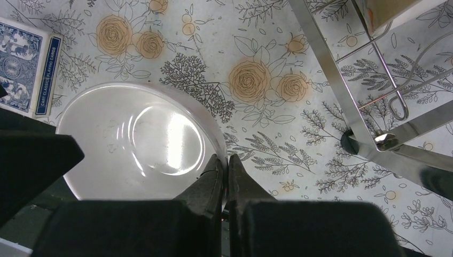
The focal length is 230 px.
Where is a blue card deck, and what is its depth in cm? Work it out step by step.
Position in the image: (29, 45)
Endpoints: (16, 112), (31, 27)
Apparent span = sqrt((31 - 16)**2 + (112 - 27)**2) = 86 px
Physical span ~ 8.8 cm
Distance from the camera = focal length * physical span / apparent span = 230 * 8.8 / 86 = 23.5 cm
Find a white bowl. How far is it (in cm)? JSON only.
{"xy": [145, 131], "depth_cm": 17.4}
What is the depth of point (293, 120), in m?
0.220
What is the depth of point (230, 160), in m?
0.132
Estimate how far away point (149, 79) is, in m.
0.235
